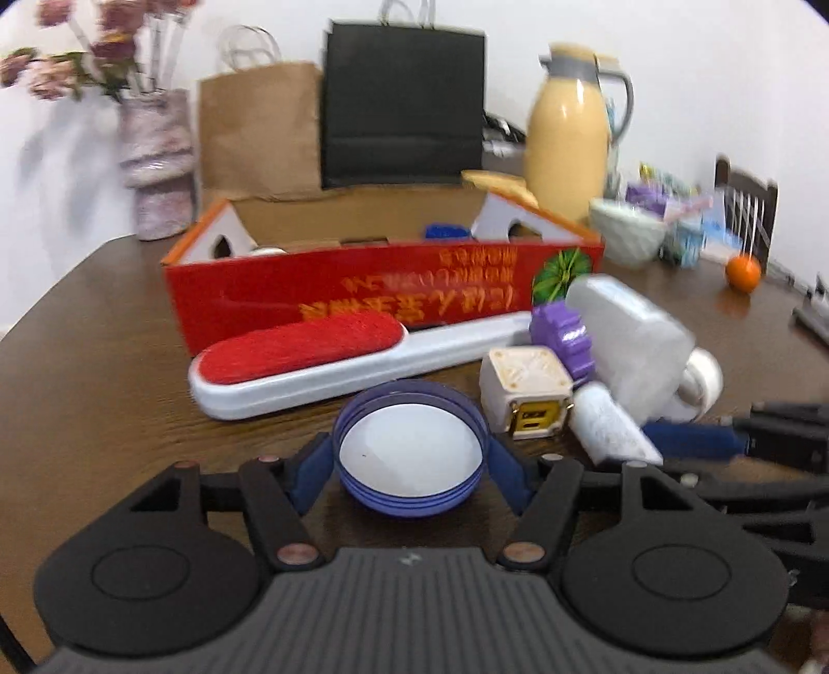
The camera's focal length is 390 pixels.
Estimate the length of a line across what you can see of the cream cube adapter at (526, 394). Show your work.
Physical size ≈ 5.0 cm
Opposite edges: (524, 346), (529, 438)
Size in the image = √((529 − 524)² + (438 − 346)²) = 92 px
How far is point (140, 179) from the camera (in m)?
0.436
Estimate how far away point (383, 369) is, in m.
0.212
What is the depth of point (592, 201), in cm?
52.1
